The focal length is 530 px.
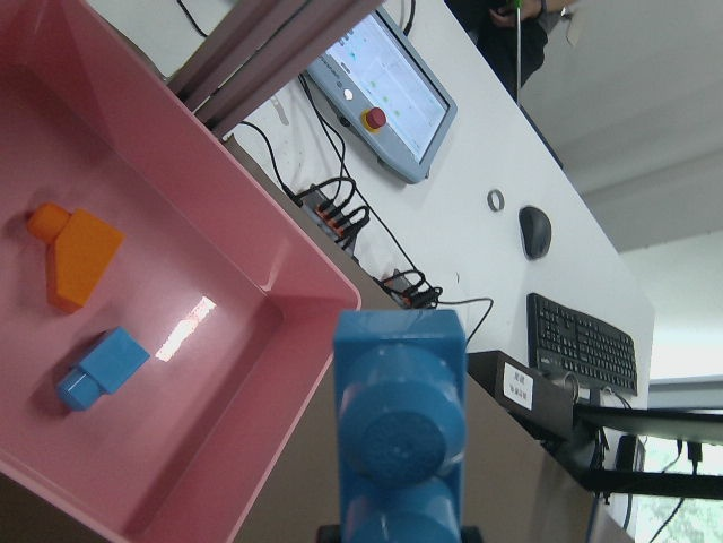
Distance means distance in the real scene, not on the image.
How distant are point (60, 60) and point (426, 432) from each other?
401mm

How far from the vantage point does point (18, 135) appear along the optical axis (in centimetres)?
38.6

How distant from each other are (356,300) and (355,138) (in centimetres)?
40.4

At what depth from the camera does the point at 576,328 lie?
1.091 m

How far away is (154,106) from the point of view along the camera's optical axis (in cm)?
38.0

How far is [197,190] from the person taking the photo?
0.431 meters

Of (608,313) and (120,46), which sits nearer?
(120,46)

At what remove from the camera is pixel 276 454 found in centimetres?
36.5

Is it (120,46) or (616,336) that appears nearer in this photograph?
(120,46)

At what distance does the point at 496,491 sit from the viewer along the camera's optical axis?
67.9 centimetres

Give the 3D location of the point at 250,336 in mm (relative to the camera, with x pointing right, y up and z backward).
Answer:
(-103, -57, -482)

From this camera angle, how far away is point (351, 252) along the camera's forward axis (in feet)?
2.274

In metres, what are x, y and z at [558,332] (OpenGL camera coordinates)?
(0.388, -0.113, -1.038)

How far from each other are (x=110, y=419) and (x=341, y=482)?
31.5 centimetres

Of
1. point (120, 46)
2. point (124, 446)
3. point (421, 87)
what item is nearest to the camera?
point (120, 46)

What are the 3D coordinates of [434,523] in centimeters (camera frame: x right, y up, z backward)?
(1.7, -5.8, -12.2)

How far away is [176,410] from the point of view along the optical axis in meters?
0.424

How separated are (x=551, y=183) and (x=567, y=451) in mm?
583

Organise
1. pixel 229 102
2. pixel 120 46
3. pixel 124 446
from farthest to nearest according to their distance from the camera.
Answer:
pixel 229 102
pixel 124 446
pixel 120 46

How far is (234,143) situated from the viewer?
1.662 feet

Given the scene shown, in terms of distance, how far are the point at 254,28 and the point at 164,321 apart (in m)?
0.237

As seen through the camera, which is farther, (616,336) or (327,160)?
(616,336)

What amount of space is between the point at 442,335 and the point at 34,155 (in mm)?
383
